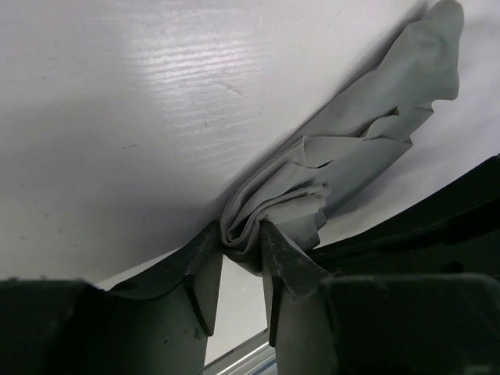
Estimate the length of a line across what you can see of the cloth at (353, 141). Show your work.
Physical size ≈ 15.9 cm
Opposite edges: (233, 259), (460, 37)
Apparent size = √((460 - 233)² + (259 - 37)²) = 318 px
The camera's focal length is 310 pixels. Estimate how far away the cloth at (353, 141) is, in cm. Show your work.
Distance from the camera = focal length × physical size / apparent size = 310 × 15.9 / 318 = 15.5 cm
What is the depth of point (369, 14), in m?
0.125
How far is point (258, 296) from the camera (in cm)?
22.6
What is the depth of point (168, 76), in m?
0.094
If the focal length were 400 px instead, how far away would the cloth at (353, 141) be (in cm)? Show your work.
Distance from the camera = focal length × physical size / apparent size = 400 × 15.9 / 318 = 20.0 cm
